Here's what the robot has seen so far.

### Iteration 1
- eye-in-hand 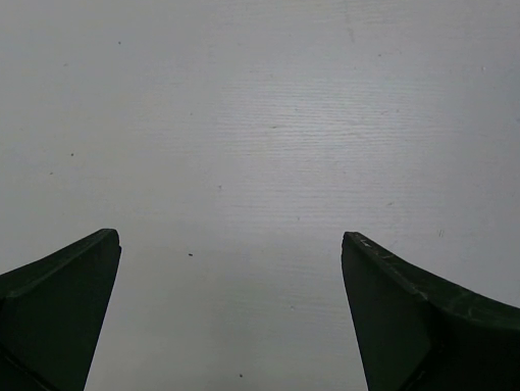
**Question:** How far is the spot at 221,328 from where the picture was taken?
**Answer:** 0.354 m.

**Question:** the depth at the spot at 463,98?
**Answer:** 0.361 m.


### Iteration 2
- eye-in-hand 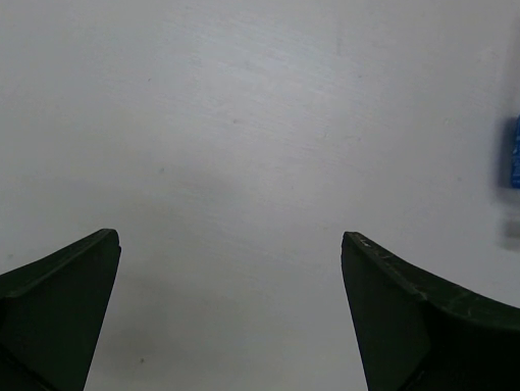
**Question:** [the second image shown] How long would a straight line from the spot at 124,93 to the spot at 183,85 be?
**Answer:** 0.049 m.

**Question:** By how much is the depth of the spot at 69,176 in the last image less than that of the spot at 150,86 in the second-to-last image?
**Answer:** 0.059 m.

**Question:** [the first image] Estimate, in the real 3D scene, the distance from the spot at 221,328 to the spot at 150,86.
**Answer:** 0.236 m.

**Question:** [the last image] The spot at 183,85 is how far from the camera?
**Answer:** 0.332 m.

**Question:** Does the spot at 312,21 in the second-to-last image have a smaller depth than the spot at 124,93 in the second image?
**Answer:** No.

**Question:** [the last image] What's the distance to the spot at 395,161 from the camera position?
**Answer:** 0.365 m.

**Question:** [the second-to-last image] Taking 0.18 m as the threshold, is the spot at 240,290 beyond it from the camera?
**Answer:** Yes.

